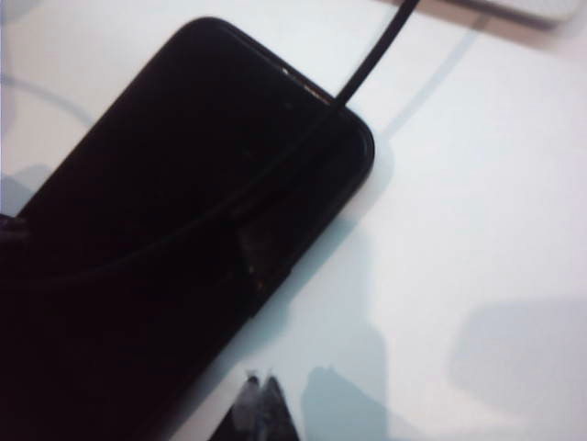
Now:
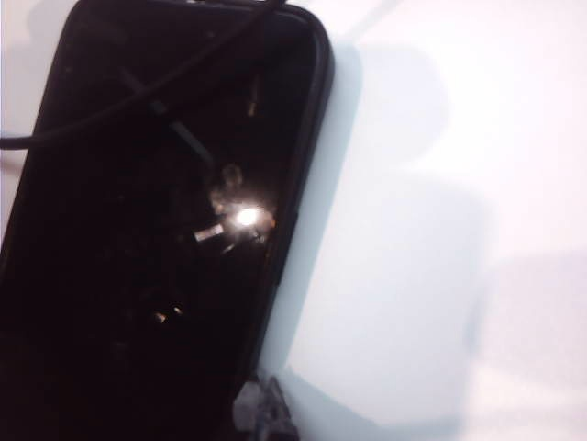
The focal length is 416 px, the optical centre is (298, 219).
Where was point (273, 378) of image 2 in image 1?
moved
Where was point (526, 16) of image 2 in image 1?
[474, 103]
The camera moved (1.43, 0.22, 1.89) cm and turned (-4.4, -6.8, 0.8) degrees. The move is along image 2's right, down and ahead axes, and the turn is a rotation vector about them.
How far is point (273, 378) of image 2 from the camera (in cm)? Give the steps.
In image 1: it moved, so can't triangulate
Estimated depth ~ 11.1 cm
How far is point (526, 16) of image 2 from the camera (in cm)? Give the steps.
In image 1: (474, 103)
Lens distortion: small
With the camera's turn undone = (474, 103) rotated by (4.4, 6.8, -0.8) degrees = (539, 56)
Shift in y = 56 - 16 = 40 px
Pixels from centre = 56 - 219 = -163 px
Depth = (focal length * move down - pixels from centre * move ahead) / shift = (416 * 0.22 - (-163) * 1.89) / 40 = (91.52 - (-308.07)) / 40 = 399.59 / 40 = 10.0 cm
